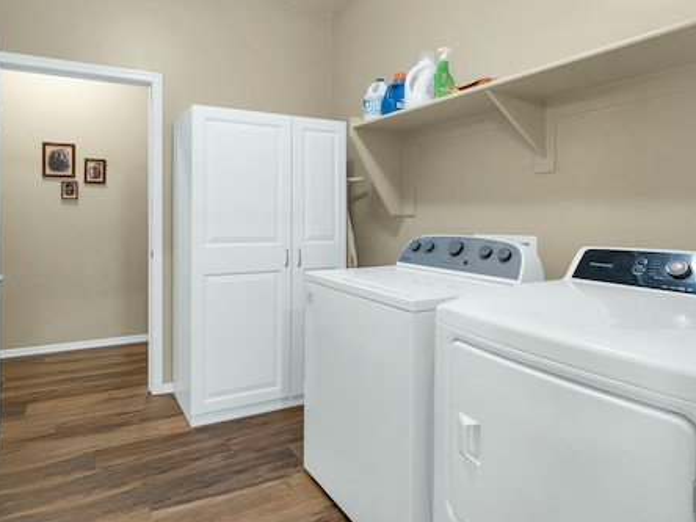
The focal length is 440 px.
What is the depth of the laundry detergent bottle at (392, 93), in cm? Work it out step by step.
Edge pixels: (395, 73), (393, 112)
True size ≈ 20.1 cm
Size in the image = √((395 − 393)² + (112 − 73)²) = 39 px
Distance from the camera = focal length × true size / size in the image = 440 × 20.1 / 39 = 226.8 cm
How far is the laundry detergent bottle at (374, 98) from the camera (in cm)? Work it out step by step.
Edge pixels: (378, 77), (369, 118)
True size ≈ 22.7 cm
Size in the image = √((378 − 369)² + (118 − 77)²) = 42 px
Distance from the camera = focal length × true size / size in the image = 440 × 22.7 / 42 = 237.8 cm
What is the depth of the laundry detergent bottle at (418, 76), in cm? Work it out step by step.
Edge pixels: (423, 53), (419, 105)
True size ≈ 25.3 cm
Size in the image = √((423 − 419)² + (105 − 53)²) = 52 px
Distance from the camera = focal length × true size / size in the image = 440 × 25.3 / 52 = 214.1 cm
